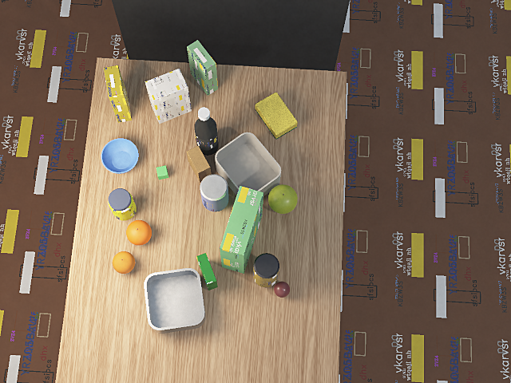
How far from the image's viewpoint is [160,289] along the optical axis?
7.365 ft

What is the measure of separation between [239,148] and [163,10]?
0.637 metres

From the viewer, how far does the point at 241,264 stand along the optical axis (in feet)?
7.110

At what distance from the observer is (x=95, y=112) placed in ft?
7.889

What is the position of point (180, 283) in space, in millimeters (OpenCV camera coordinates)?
(-201, 246, 2250)

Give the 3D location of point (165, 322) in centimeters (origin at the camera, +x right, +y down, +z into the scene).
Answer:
(-23.6, 34.5, 221.7)

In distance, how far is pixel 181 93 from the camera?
227.7 centimetres

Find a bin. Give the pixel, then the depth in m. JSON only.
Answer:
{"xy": [247, 164], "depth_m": 2.356}

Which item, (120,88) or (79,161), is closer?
(120,88)

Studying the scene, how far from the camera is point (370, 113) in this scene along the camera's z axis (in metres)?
3.163

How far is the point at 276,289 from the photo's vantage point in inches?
87.15

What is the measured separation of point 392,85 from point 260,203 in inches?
49.84

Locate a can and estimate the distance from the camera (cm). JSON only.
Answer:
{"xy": [266, 270], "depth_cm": 214.2}

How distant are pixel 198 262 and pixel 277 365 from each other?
0.336 meters

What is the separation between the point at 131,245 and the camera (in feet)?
7.495

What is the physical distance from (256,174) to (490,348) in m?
1.135

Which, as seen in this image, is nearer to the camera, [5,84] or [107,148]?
[107,148]

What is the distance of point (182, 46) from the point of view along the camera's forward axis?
2954mm
